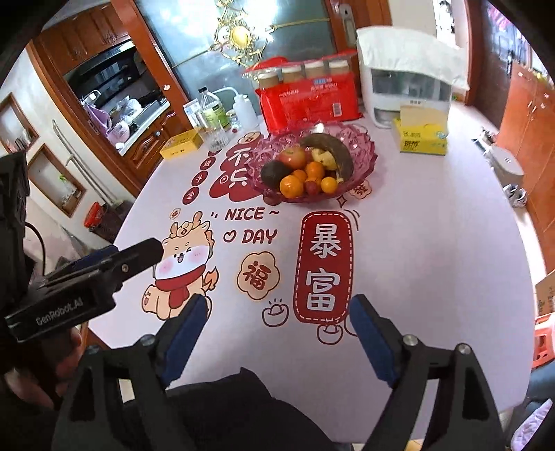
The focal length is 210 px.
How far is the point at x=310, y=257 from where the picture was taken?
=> About 0.361 m
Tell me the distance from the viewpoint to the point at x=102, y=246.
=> About 1.209 m
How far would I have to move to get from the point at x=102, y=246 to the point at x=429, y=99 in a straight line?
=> About 1.980 m
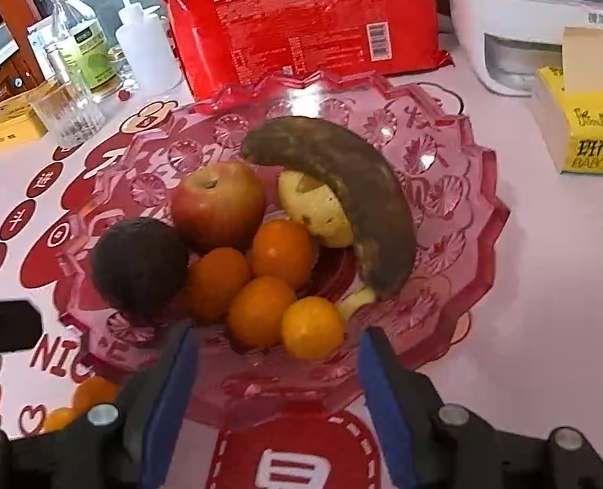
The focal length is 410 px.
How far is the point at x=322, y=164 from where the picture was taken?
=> About 0.212 m
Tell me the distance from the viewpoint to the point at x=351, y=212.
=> About 0.209 m
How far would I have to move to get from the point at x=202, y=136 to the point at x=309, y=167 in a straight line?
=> About 0.141 m
